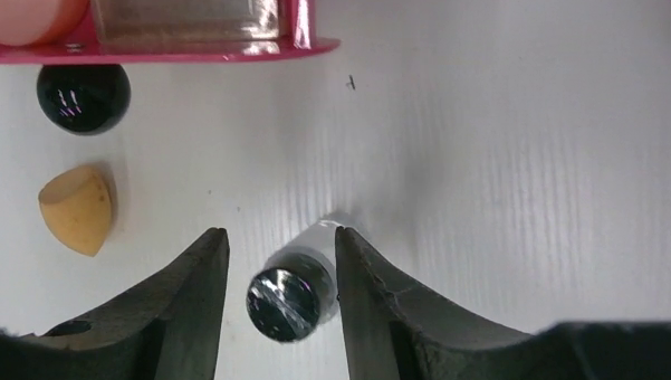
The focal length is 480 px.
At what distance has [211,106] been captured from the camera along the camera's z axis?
271 mm

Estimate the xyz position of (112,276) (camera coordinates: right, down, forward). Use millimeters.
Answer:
(-148, 57, 306)

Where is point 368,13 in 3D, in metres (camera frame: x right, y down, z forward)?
(0.016, -0.088, 0.244)

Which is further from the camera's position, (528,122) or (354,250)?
(528,122)

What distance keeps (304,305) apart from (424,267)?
9.9 centimetres

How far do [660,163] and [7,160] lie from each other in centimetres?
38.2

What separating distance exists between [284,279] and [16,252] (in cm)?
25.7

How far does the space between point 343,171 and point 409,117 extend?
0.044m

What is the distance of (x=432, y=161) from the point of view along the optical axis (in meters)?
0.247

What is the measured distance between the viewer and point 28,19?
0.154 metres

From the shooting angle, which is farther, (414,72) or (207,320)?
(414,72)

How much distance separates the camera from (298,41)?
13.0cm

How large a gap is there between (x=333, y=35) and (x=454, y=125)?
77 millimetres

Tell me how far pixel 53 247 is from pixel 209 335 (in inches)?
10.50

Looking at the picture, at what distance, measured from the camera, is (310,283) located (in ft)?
0.584

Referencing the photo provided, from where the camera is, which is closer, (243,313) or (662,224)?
(662,224)

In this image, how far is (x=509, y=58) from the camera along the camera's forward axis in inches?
9.14

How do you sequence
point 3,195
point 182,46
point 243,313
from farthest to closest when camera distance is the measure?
1. point 3,195
2. point 243,313
3. point 182,46

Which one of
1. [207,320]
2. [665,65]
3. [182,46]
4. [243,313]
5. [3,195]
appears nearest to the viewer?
[207,320]

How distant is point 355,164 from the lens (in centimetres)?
25.7

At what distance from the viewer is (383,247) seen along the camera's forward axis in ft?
0.852

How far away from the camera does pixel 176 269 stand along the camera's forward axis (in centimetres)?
10.4

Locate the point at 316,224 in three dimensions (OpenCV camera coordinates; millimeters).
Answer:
(-11, 18, 251)
